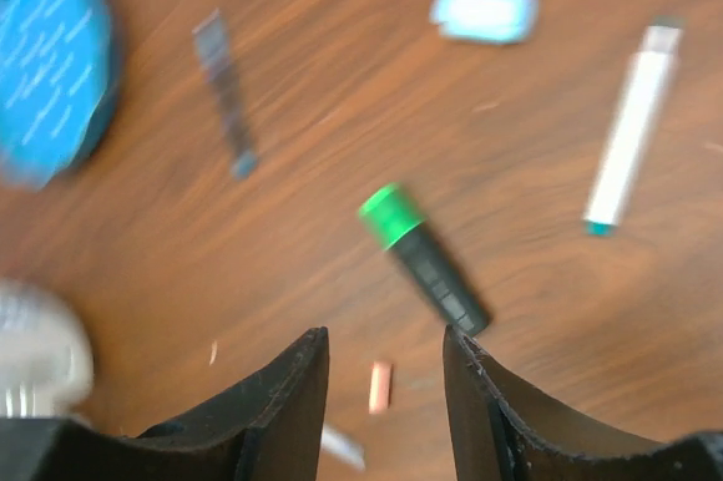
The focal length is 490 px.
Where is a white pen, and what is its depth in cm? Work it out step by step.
Position in the image: (648, 71)
Opposite edges: (601, 234), (666, 18)
Span in the image = √((666 - 601)² + (234 - 18)²) = 226 px
Real span ≈ 11.1 cm
Depth = focal length · real span / span in the image = 490 · 11.1 / 226 = 24.1 cm
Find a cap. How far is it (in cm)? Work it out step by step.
Position in the image: (392, 214)
Opposite edges: (374, 193), (404, 233)
Span in the image = √((404 - 374)² + (233 - 193)²) = 50 px
Real span ≈ 3.1 cm
Depth = focal length · real span / span in the image = 490 · 3.1 / 50 = 30.4 cm
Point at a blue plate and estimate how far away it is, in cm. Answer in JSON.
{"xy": [47, 49], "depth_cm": 43.2}
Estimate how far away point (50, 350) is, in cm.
41.5
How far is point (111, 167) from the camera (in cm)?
42.5
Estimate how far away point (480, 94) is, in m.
0.28
